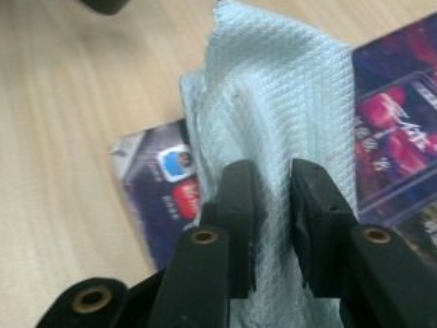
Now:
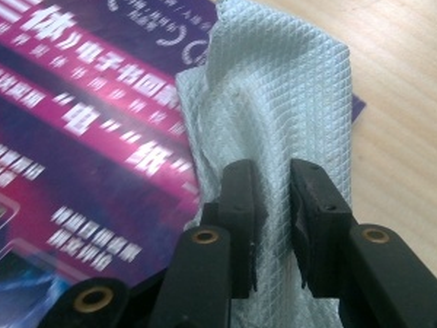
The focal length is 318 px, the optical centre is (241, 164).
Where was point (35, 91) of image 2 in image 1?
out of view
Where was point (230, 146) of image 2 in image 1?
moved
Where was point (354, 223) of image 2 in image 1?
on the gripper
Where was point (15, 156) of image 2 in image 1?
out of view
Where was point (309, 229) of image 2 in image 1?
on the gripper
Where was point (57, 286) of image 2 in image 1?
out of view
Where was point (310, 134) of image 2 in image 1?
moved
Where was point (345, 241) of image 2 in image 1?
on the gripper
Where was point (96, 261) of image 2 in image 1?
out of view
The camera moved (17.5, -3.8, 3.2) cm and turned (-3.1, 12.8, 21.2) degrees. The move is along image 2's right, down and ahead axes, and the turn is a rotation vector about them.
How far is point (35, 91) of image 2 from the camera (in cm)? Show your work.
In image 1: out of view, so can't triangulate
Depth by eye ≈ 12.4 cm
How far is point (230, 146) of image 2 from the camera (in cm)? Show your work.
In image 1: it moved, so can't triangulate
Depth by eye ≈ 10.0 cm
